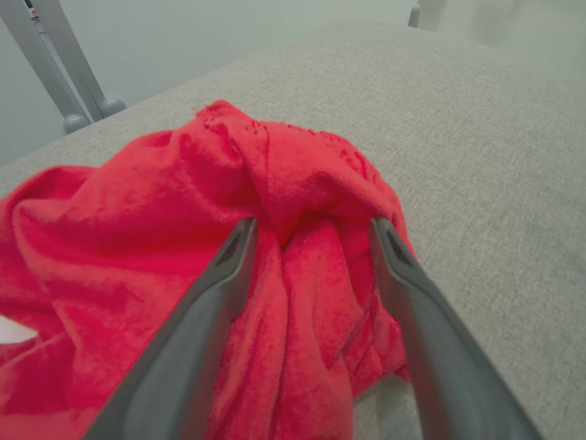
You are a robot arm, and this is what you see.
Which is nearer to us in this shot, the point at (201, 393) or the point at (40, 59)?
point at (201, 393)
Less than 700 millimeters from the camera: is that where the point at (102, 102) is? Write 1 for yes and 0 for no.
1
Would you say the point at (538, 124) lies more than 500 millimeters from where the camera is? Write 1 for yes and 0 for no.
0
